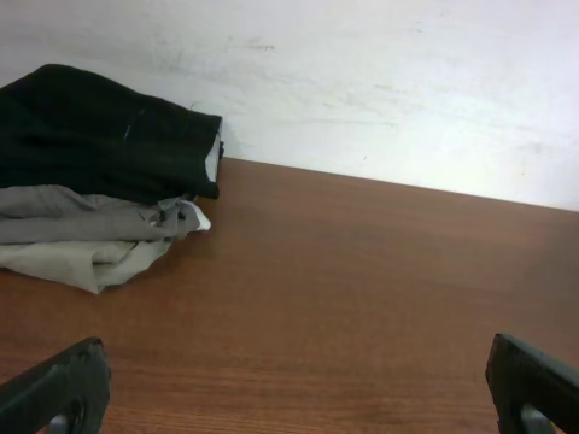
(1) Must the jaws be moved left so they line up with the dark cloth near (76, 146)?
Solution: yep
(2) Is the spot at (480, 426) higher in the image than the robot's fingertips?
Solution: nope
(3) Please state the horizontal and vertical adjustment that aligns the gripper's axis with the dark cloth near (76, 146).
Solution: left 20.3cm and down 2.4cm
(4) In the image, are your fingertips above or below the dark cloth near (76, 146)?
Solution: below
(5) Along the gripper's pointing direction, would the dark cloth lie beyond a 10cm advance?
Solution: yep
